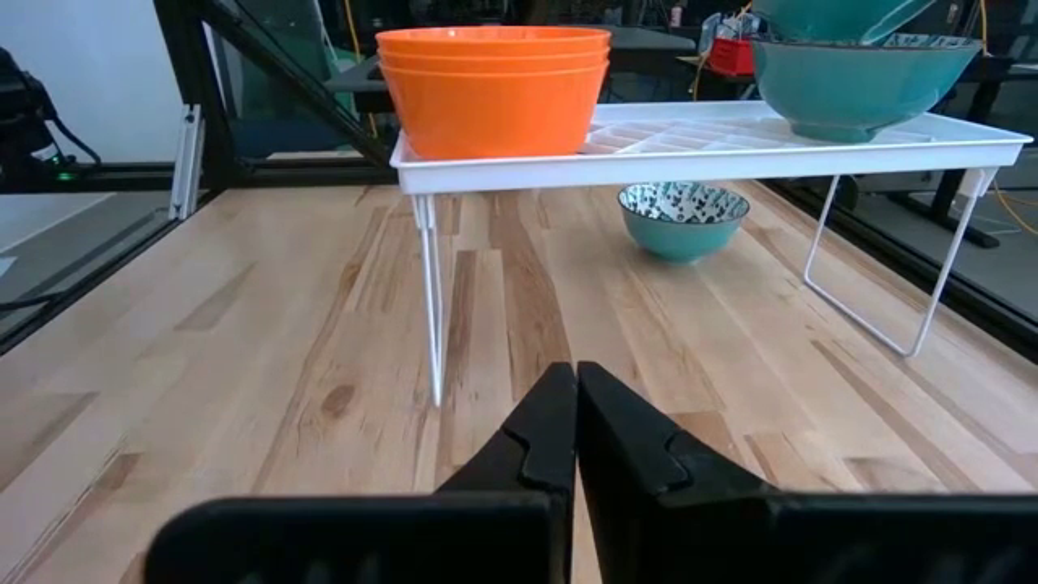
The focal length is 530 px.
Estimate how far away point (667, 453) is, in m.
0.066
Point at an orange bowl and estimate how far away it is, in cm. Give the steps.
Location: (510, 114)
Opposite edges: (398, 112), (593, 109)
Size in pixels = √((593 - 398)² + (112 - 109)²) = 195 px
Actual size ≈ 10.2 cm
Depth = focal length · actual size / size in pixels = 530 · 10.2 / 195 = 27.7 cm
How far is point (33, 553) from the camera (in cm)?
24.0
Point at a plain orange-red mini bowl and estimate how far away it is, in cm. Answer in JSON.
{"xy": [539, 64], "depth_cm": 25.0}
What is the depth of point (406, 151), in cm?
27.6
